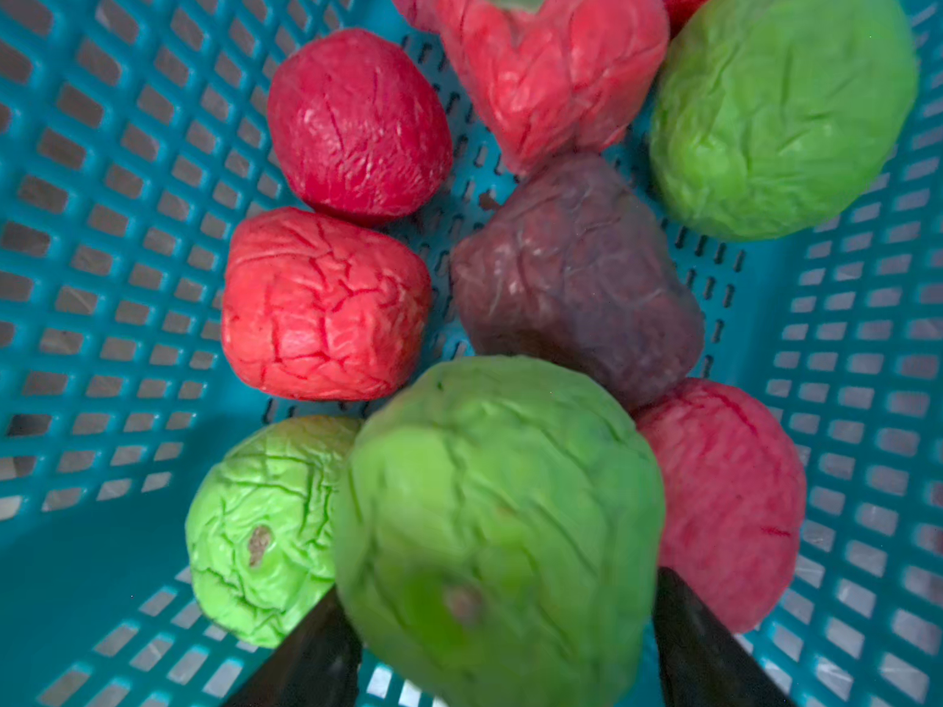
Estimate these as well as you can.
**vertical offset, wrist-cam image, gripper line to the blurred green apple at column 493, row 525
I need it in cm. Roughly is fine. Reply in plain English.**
Roughly 4cm up.

